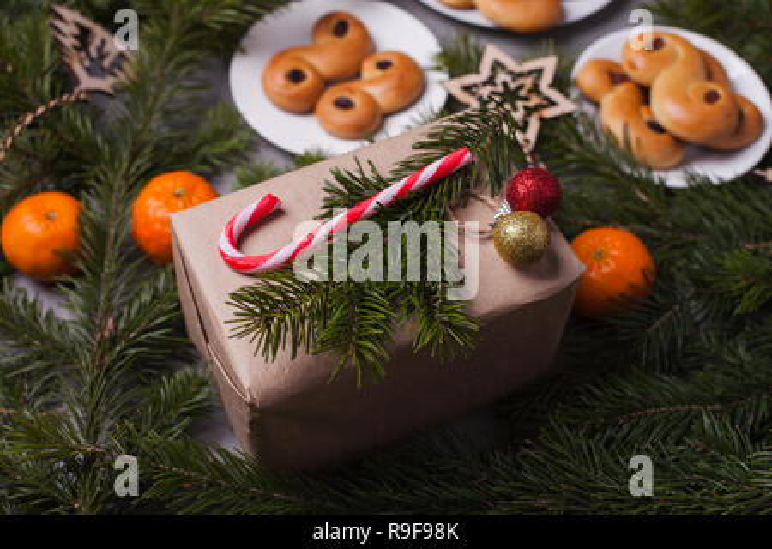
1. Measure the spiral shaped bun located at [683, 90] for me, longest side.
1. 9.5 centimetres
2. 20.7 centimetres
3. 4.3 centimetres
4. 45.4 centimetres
1.
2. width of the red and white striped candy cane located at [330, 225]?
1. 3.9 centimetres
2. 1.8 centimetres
1.
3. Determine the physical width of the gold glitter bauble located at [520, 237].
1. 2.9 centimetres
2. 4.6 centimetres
1.
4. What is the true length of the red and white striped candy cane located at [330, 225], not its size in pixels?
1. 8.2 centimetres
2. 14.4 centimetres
2.
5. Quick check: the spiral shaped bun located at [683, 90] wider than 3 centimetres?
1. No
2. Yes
2.
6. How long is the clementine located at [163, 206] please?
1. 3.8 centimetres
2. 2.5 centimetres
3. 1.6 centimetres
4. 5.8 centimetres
4.
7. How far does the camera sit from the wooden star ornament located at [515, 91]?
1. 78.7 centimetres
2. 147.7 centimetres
1.
